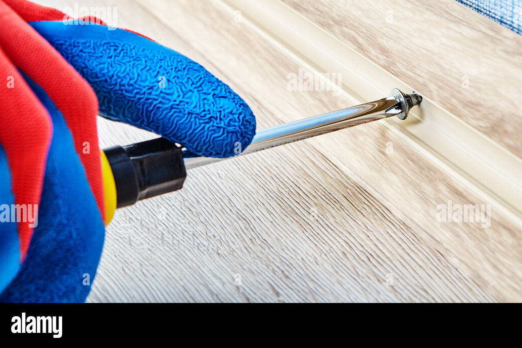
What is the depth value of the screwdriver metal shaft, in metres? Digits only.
0.383

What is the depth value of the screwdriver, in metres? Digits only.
0.325

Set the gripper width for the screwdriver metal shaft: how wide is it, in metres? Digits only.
0.007

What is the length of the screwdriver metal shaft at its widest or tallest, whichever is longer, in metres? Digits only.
0.099

